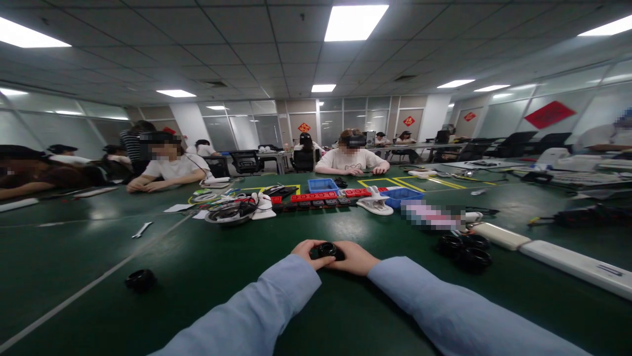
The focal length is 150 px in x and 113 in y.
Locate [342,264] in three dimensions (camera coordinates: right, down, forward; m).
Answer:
(0.057, 0.224, 0.308)

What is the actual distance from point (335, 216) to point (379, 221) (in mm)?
146

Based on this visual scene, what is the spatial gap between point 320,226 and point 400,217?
0.28 metres

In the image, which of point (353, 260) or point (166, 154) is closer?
point (353, 260)

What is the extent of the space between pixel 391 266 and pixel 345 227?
0.685 feet

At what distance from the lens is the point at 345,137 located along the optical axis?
1140mm

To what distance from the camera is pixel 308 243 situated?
345 mm

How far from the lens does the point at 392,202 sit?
0.58 meters

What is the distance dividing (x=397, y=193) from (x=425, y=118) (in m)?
6.78

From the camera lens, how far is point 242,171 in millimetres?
2822

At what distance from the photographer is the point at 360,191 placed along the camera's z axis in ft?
2.18

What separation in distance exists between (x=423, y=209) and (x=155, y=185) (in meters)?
1.53

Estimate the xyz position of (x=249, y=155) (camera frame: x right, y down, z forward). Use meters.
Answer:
(-1.334, -0.686, 3.218)

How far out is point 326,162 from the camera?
1.23 meters

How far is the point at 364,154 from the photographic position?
4.176 feet

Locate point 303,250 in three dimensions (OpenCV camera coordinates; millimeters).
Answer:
(-21, 195, 321)

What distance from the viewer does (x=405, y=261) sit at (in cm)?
29.7

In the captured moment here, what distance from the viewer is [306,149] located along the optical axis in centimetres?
234.8

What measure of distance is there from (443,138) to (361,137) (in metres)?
3.71
